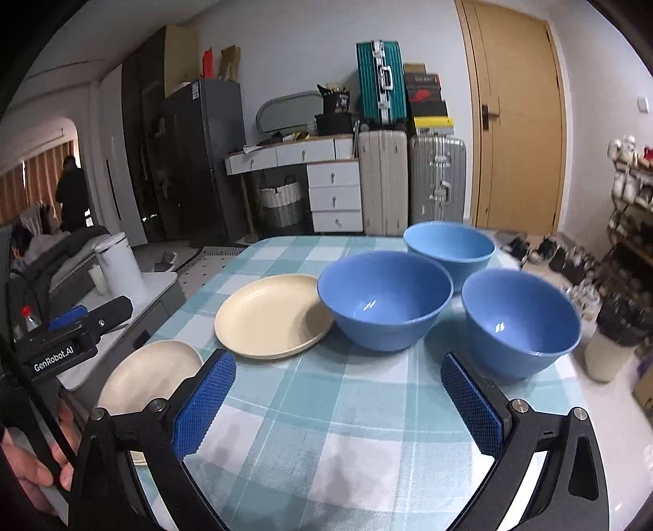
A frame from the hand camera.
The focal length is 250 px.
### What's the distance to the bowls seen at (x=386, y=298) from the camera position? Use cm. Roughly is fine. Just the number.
37

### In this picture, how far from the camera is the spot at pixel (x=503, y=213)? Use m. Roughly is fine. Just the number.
1.75

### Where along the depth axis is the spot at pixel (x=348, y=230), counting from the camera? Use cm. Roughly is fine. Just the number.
168

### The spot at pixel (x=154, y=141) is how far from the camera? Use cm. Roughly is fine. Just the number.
155

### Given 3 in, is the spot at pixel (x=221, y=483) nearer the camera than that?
no

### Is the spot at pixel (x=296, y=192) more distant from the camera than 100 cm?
yes

